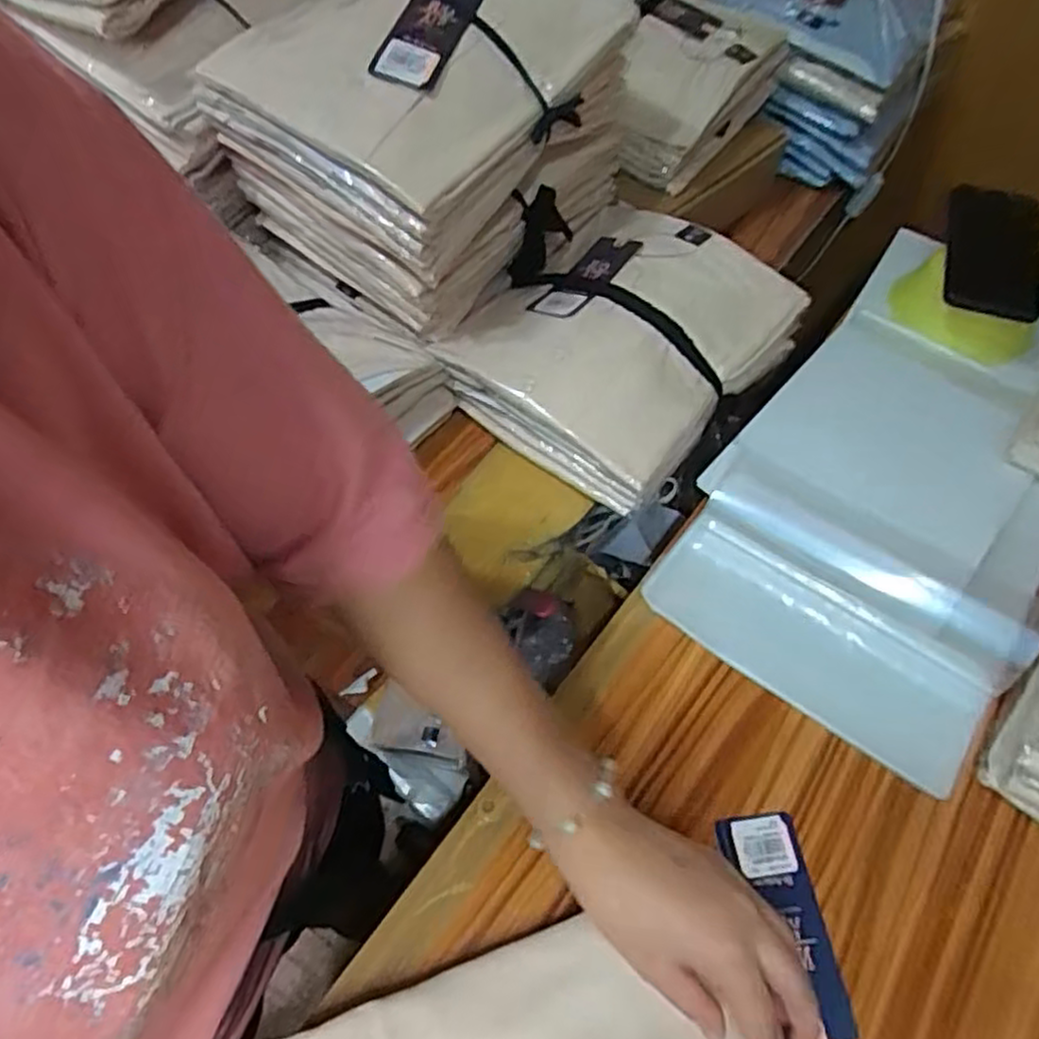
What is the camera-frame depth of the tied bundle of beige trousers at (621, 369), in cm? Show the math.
Opposite edges: (721, 234), (515, 450)
True size across the line of sight: about 25.2 cm
Apparent size = sqrt((721 - 515)^2 + (450 - 234)^2) = 298 px
Focal length: about 730 px
Depth = focal length * true size / apparent size = 730 * 25.2 / 298 = 61.7 cm
